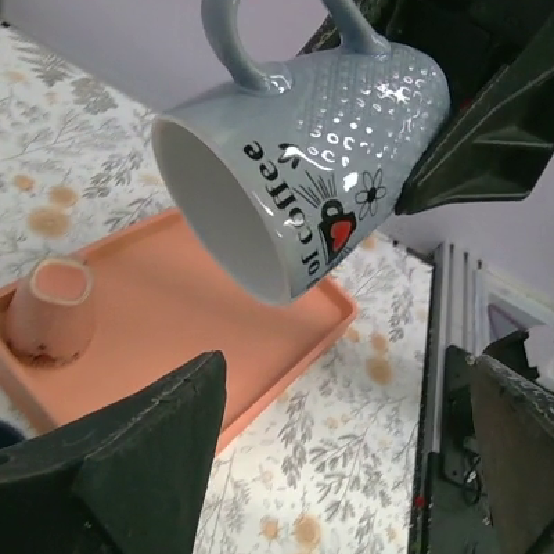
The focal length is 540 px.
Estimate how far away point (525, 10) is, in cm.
20.9
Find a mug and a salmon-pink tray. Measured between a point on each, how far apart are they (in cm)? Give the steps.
Mug: pixel (286, 164), depth ≈ 14.3 cm
Salmon-pink tray: pixel (169, 306), depth ≈ 55.5 cm
Gap across the image ≈ 17.5 cm
Depth gap = 55.5 − 14.3 = 41.2 cm
Distance = √(gap across the image² + depth gap²) = √(17.5² + 41.2²) = 44.8 cm
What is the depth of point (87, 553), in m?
0.07
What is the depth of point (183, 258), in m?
0.60
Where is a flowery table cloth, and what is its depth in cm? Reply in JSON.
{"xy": [31, 164], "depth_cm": 58.0}
